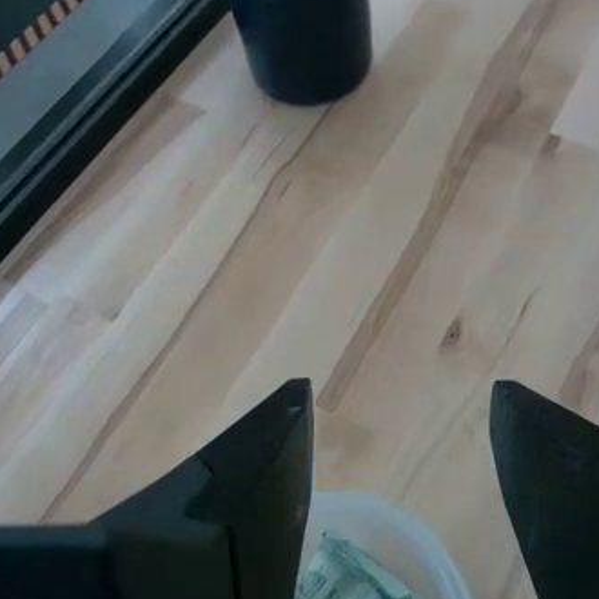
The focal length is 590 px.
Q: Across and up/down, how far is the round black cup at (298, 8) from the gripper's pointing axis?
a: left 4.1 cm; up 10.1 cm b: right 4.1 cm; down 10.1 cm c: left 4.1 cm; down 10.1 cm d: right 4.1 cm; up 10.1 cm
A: a: left 4.1 cm; up 10.1 cm
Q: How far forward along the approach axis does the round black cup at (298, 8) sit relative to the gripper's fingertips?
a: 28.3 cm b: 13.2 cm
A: a: 28.3 cm
